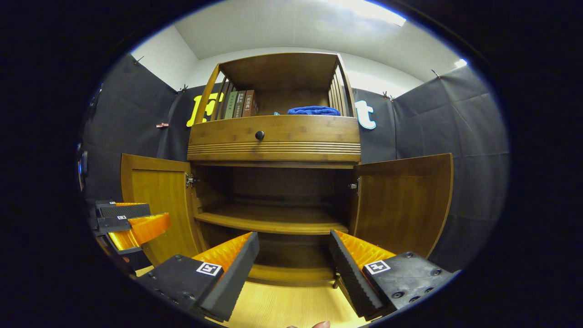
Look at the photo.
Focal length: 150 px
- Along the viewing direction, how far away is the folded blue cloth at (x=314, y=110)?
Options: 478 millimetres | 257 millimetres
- 478 millimetres
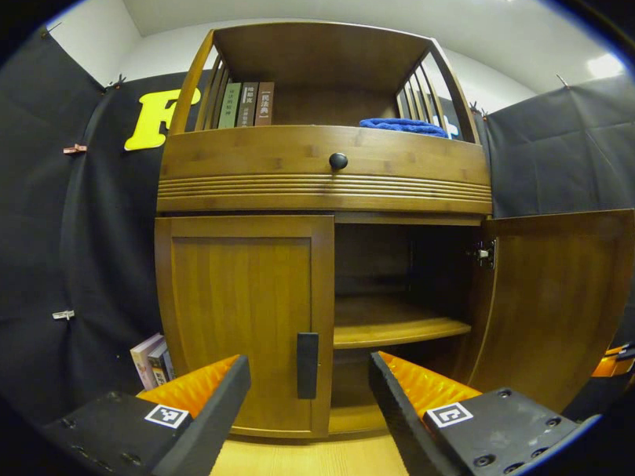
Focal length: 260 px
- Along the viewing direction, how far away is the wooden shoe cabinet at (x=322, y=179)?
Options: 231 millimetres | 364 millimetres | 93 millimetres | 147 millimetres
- 364 millimetres
